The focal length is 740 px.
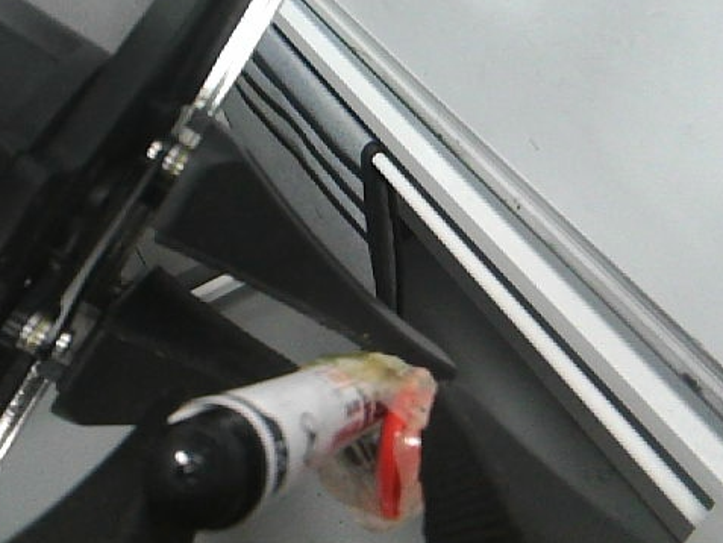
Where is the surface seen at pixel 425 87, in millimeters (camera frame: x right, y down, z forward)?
(33, -96, 385)

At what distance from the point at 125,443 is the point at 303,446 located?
0.023 m

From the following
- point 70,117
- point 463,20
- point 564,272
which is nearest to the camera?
point 70,117

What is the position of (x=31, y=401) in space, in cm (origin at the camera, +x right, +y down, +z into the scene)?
(-6.6, 2.6, 14.7)

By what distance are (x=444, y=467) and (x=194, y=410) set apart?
0.035 m

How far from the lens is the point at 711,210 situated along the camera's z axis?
24.3cm

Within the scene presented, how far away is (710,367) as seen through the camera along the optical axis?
0.282 meters

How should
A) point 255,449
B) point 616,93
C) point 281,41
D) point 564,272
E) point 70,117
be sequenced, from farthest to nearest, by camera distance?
point 281,41, point 564,272, point 616,93, point 70,117, point 255,449

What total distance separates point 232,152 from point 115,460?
6.2 cm

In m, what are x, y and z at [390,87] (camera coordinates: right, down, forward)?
(0.017, -0.107, 0.429)

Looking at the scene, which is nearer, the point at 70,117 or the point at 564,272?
the point at 70,117

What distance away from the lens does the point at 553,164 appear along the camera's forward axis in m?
0.311

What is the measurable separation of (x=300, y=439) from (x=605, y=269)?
0.799 feet

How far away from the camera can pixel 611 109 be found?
26.2 cm

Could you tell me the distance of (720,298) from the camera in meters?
0.260

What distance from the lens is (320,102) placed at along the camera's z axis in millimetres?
562

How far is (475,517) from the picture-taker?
89 mm

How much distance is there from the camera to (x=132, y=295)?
0.146m

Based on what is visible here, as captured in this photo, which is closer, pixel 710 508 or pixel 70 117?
pixel 70 117

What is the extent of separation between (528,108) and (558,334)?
0.145 m

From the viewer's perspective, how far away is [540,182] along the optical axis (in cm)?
32.8

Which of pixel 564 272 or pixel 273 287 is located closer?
pixel 273 287

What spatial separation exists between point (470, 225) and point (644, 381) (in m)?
0.121
